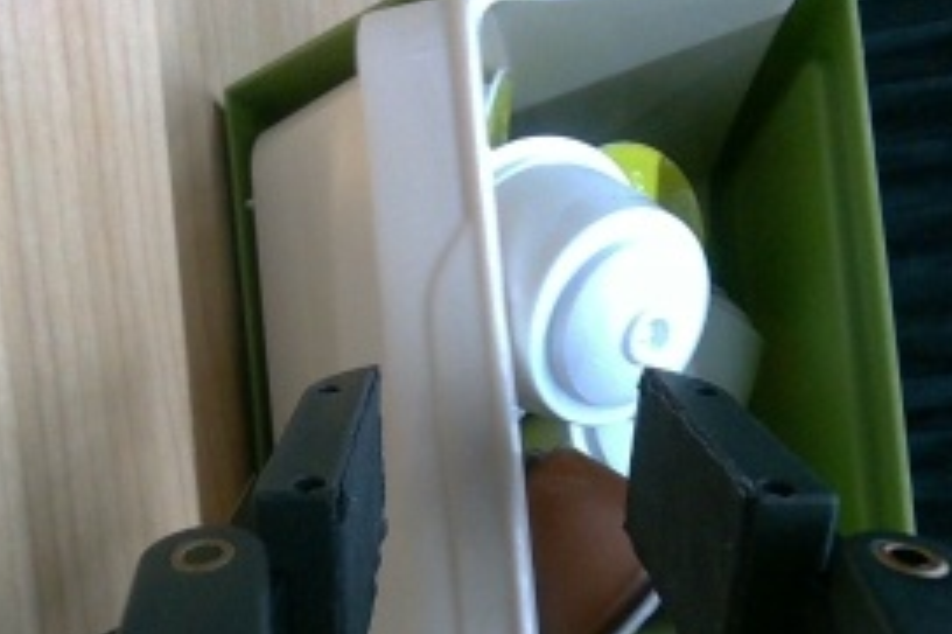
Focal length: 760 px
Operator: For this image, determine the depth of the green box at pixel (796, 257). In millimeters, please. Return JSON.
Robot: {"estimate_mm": 161}
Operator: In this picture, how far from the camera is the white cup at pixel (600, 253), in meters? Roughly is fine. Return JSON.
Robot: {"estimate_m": 0.10}
